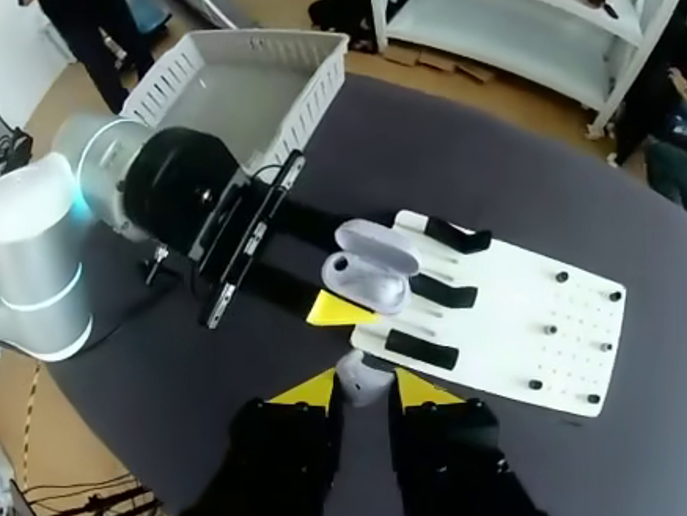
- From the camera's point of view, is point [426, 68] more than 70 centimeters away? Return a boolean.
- true
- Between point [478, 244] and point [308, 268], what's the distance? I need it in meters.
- 0.182 meters
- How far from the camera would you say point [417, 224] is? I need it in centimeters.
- 35.5 centimeters
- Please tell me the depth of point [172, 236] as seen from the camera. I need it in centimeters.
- 16.9 centimeters
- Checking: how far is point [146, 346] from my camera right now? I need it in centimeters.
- 37.1 centimeters
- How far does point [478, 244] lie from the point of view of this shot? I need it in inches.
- 12.3 inches
